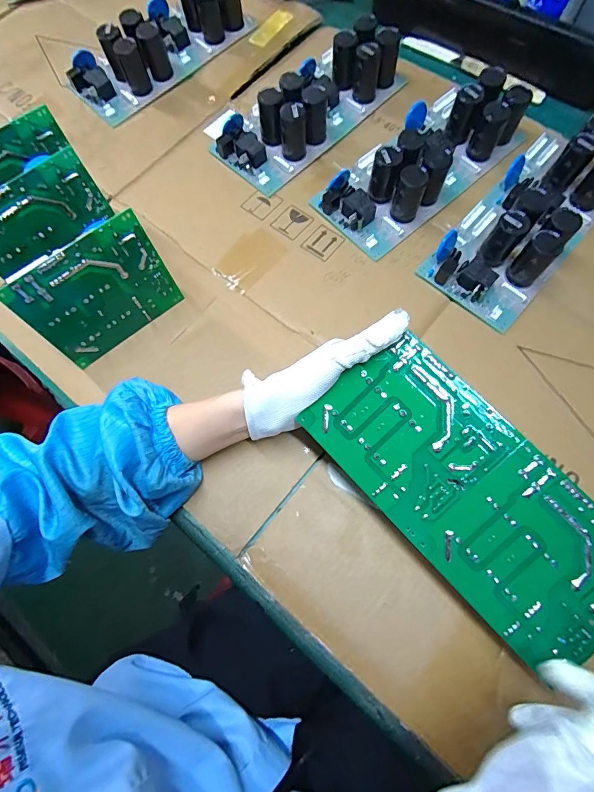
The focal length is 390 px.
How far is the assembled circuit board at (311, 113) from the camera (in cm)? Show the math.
Endpoints: (227, 166), (397, 29)
Real size ≈ 27.0 cm
Apparent size = √((397 − 227)² + (166 − 29)²) = 218 px
Distance = focal length × real size ÷ apparent size = 390 × 27.0 ÷ 218 = 48.3 cm
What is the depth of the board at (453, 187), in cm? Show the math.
Endpoints: (367, 256), (519, 131)
Real size ≈ 22.2 cm
Apparent size = √((519 − 367)² + (256 − 131)²) = 197 px
Distance = focal length × real size ÷ apparent size = 390 × 22.2 ÷ 197 = 43.9 cm
